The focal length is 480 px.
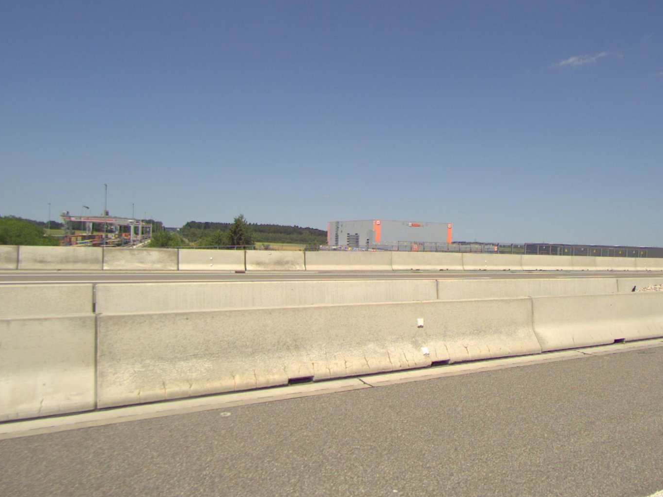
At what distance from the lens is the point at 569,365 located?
6.14 meters

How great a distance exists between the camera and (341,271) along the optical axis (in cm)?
2696

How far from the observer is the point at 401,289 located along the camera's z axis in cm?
899

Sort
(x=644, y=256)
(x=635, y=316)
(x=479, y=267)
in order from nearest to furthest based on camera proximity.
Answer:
(x=635, y=316) < (x=479, y=267) < (x=644, y=256)

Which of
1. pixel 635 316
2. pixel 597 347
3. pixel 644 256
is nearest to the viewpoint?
pixel 597 347

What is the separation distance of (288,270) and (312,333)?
20.5m

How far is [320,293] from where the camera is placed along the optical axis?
26.9 feet

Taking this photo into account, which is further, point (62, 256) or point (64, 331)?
point (62, 256)

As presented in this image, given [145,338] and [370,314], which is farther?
[370,314]

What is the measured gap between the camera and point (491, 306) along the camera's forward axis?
22.6 ft

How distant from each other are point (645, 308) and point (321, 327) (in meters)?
6.88

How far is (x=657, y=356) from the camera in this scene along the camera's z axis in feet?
22.5

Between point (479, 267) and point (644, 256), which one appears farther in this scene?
point (644, 256)

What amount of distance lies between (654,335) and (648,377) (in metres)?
3.61

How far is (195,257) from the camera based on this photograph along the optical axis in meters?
25.6

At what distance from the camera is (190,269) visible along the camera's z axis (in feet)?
82.1

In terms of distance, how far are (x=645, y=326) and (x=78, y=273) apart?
20.1 metres

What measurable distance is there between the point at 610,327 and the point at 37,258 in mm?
23902

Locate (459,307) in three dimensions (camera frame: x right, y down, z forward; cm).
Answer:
(180, 80, 661)

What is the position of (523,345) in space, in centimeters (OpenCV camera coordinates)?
(285, 138, 697)

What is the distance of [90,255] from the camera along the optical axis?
2381cm

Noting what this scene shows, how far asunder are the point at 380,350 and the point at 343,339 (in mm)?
525

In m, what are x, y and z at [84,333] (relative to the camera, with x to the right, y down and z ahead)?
(-2.25, 0.74, 4.44)
